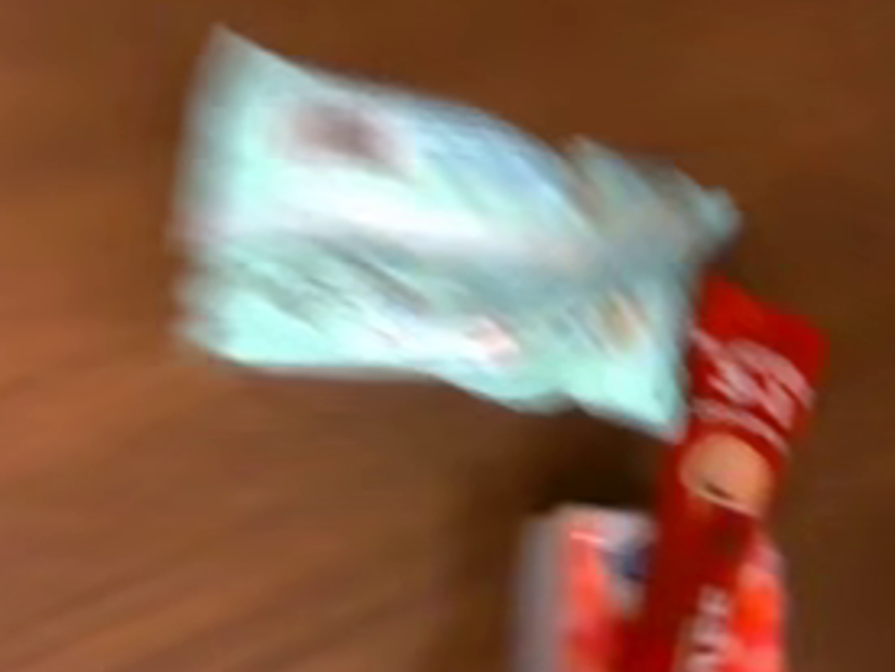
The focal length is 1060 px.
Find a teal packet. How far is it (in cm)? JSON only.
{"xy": [410, 245], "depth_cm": 21.9}
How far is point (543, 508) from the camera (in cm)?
25.4
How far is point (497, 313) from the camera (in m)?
0.227
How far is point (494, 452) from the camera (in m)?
0.254
